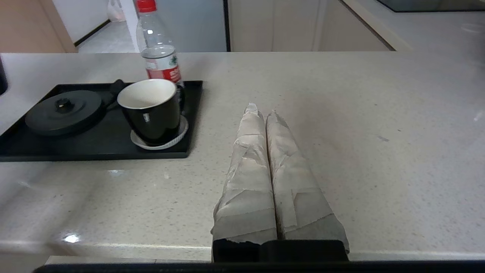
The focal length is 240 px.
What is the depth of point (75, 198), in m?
0.357
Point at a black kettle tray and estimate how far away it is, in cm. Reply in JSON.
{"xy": [101, 143], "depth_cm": 43.7}
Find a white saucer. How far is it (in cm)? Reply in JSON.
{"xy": [138, 142], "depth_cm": 42.5}
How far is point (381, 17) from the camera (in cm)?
92.8
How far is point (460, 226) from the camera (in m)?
0.326
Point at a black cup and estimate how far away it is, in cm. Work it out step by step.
Position in the image: (147, 98)
Opposite edges: (140, 81), (170, 140)
Apparent size = sqrt((170 - 140)^2 + (140 - 81)^2) = 66 px
Real size: about 11.4 cm
Depth = focal length * real size / apparent size = 240 * 11.4 / 66 = 41.5 cm
